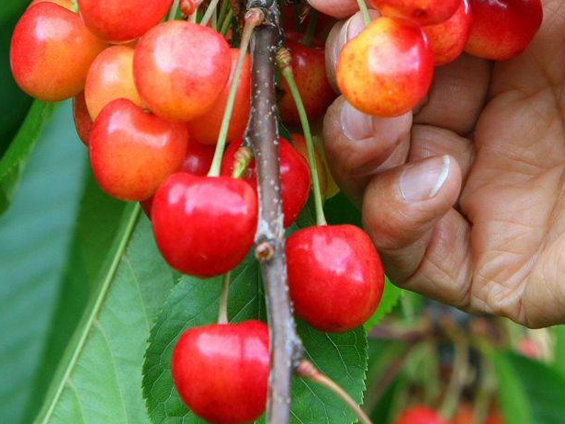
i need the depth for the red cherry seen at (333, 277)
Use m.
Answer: Somewhere near 0.322 metres.
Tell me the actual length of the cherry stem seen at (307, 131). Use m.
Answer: 0.039 metres, roughly.
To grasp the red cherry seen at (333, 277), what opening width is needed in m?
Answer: I'd say 0.022 metres.
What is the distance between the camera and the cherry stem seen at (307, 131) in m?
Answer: It's roughly 0.341 metres from the lens.
